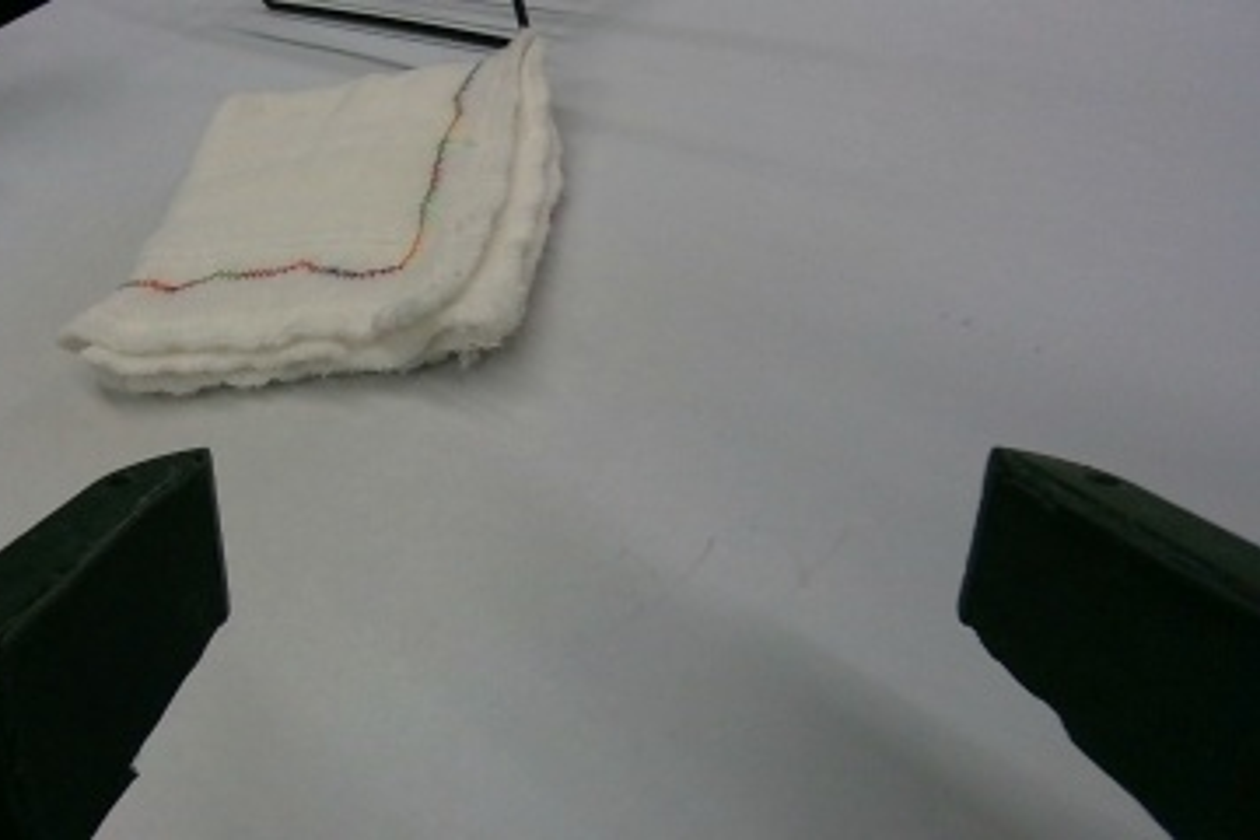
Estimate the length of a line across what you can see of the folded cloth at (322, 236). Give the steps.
Physical size: about 14.6 cm
Opposite edges: (103, 299), (560, 169)
Size in pixels = sqrt((560 - 103)^2 + (299 - 169)^2) = 475 px
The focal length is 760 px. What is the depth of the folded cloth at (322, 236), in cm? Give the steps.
Distance from the camera = focal length * physical size / size in pixels = 760 * 14.6 / 475 = 23.4 cm
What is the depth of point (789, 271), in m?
0.193
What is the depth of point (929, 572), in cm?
13.6
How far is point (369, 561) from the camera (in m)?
0.167
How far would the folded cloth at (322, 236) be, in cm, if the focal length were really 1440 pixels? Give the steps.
Distance from the camera = focal length * physical size / size in pixels = 1440 * 14.6 / 475 = 44.3 cm
